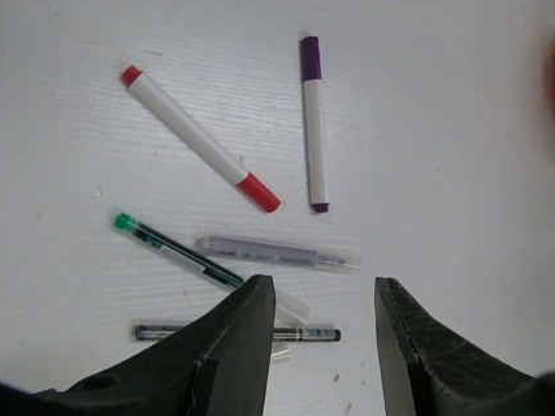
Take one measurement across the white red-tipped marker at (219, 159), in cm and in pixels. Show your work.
Actual size ~ 12.3 cm
Edge pixels: (125, 71), (275, 211)
Size in the image = sqrt((275 - 125)**2 + (211 - 71)**2) = 205 px
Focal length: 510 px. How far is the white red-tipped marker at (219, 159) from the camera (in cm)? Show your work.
Distance from the camera = focal length * actual size / size in the image = 510 * 12.3 / 205 = 30.6 cm
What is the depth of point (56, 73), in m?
0.276
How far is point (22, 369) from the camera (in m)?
0.272
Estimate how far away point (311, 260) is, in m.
0.359
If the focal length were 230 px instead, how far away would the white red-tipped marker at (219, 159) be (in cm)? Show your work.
Distance from the camera = focal length * actual size / size in the image = 230 * 12.3 / 205 = 13.8 cm
